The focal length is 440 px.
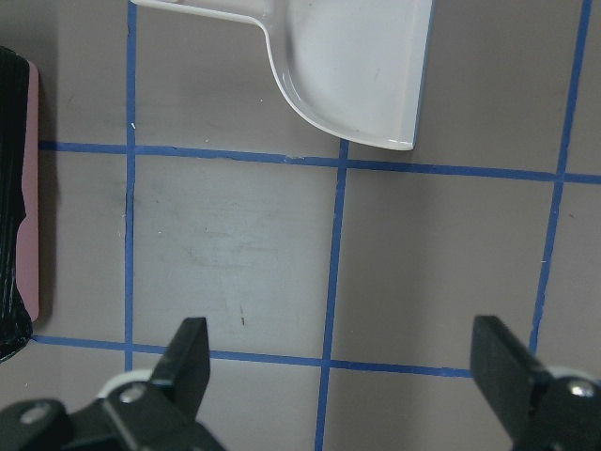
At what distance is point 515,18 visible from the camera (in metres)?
0.458

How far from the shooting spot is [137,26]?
1.560 ft

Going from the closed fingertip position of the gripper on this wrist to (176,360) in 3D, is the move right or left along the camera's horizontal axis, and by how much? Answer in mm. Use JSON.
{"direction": "left", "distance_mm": 46}

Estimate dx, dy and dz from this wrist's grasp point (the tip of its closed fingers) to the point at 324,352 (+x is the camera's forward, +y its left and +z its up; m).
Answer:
(0.364, -0.008, -0.115)

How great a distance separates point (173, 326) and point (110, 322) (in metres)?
0.077

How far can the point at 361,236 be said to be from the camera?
19.69 inches

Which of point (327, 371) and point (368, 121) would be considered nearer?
point (368, 121)

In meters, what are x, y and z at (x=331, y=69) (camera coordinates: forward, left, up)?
(0.472, -0.025, 0.165)

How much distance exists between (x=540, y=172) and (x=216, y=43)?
380 mm

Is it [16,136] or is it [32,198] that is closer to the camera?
[16,136]

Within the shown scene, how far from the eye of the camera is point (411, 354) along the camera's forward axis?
0.519 m

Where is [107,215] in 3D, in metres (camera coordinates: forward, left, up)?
(0.508, 0.232, 0.009)

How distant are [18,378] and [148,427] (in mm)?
587

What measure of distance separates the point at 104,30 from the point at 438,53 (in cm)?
36.1

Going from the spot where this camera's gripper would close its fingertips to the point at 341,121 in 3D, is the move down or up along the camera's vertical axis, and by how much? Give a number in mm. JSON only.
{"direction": "up", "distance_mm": 150}

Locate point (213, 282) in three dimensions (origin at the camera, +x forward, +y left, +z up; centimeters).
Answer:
(51.5, 11.1, -6.9)

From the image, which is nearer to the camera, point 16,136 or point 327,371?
point 16,136

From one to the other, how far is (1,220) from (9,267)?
5.1 cm

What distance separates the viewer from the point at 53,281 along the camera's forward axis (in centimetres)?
52.2

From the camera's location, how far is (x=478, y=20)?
46.1cm

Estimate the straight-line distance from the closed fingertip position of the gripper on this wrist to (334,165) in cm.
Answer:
34.7

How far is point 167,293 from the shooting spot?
51.9 centimetres

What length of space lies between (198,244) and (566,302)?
429mm

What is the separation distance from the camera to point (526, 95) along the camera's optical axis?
18.49 inches

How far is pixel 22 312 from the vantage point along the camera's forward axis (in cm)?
47.8
